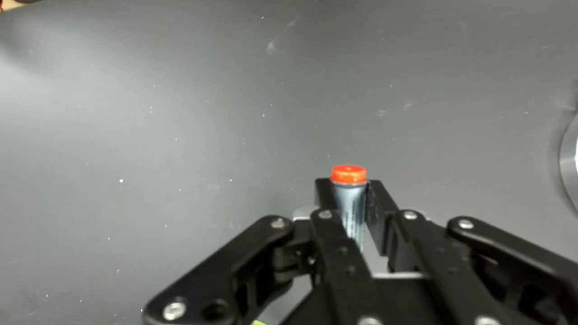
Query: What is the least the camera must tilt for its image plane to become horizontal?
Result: 13°
